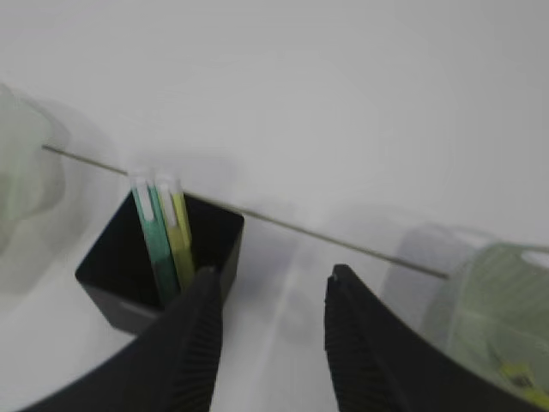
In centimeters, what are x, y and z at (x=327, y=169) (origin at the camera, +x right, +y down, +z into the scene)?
(5.1, -2.0, 42.0)

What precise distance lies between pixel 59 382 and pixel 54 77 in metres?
0.306

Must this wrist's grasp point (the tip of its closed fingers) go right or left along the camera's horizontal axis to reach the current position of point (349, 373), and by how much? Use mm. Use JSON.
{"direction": "right", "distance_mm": 18}

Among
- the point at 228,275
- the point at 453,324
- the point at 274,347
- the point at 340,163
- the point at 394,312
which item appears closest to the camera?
the point at 453,324

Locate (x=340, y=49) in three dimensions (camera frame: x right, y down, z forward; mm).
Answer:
(81, -175, 526)

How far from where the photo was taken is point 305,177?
41.2 cm

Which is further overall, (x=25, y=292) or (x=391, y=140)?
(x=391, y=140)

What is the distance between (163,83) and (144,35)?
83mm

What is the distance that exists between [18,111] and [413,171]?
36.8cm

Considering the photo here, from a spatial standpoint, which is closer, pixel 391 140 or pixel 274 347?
pixel 274 347

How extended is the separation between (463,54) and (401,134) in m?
0.177

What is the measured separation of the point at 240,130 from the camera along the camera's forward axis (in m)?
0.436

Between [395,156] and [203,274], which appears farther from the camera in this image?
[395,156]

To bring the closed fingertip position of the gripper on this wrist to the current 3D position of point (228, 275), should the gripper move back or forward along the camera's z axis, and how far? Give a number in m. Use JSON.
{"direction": "forward", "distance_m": 0.162}

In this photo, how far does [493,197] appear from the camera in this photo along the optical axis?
0.421m

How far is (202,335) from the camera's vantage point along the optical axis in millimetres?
92

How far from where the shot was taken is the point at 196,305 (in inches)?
3.66

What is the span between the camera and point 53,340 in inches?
12.03

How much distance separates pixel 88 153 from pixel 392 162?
0.298 metres

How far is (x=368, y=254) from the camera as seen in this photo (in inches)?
14.72

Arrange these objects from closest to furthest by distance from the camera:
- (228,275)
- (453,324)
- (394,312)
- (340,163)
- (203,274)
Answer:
(203,274) → (453,324) → (228,275) → (394,312) → (340,163)

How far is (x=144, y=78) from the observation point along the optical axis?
0.461 meters

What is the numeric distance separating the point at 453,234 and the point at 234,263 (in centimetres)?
21.8

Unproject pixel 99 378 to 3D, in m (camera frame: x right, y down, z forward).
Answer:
(-0.029, 0.030, 0.068)

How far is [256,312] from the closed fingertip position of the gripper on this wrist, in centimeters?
22.4

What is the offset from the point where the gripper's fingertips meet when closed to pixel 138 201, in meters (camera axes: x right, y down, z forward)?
(-0.085, -0.018, 0.143)

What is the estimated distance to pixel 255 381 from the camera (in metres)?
0.306
